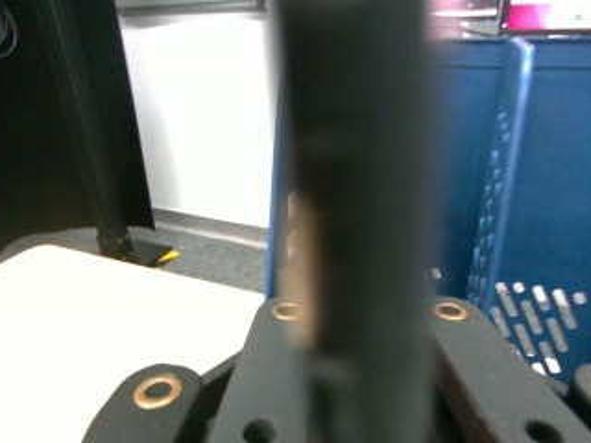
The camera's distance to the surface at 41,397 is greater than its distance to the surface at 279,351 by 28.2 centimetres.
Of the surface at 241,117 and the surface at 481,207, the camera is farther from the surface at 241,117.
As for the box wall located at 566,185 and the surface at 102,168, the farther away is the surface at 102,168.
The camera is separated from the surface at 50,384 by 36.2 centimetres.
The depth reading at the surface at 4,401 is 34.8 centimetres.
